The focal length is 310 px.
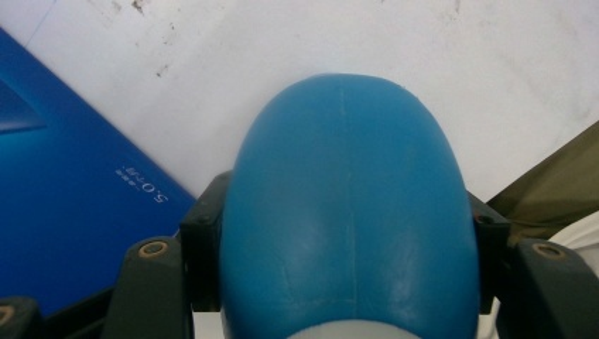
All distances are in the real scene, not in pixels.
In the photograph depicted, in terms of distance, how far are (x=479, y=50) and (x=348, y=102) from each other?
0.396 feet

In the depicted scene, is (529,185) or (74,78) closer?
(74,78)

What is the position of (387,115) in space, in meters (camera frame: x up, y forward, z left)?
(0.015, 0.084, -0.024)

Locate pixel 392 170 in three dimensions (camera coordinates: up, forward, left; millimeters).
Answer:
(0, 73, -22)

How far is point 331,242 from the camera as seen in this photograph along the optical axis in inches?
2.58

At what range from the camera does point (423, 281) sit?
2.50 inches

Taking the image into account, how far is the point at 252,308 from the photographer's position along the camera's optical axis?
64mm

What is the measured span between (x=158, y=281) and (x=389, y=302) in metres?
0.046

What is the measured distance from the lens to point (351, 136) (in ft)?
0.253

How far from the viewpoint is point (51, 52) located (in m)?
0.188

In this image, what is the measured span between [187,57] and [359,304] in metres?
0.175

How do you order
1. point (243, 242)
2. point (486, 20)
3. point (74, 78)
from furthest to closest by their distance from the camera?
point (74, 78)
point (486, 20)
point (243, 242)

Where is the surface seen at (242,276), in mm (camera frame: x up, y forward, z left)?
(-23, 68, 13)

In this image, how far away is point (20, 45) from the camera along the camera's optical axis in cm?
19.1

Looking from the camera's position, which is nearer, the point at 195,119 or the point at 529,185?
the point at 195,119

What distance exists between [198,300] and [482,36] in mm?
180

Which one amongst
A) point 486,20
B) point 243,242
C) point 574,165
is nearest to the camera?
point 243,242

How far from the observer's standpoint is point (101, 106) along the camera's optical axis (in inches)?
7.69

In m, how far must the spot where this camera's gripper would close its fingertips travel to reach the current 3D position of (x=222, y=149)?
0.104

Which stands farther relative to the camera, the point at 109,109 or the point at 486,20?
the point at 109,109

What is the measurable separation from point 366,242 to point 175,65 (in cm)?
17.0

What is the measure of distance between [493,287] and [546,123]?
0.435 ft

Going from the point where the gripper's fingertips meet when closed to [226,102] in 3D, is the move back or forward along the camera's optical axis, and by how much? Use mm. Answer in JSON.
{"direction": "forward", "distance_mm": 76}

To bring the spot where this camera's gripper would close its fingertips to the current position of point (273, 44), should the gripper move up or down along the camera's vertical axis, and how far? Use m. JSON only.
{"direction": "up", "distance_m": 0.080}

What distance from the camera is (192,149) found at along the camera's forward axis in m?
0.199

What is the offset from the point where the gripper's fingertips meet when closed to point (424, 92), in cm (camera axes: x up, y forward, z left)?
(5.0, 5.6, -6.0)

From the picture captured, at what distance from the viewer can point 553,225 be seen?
0.908ft
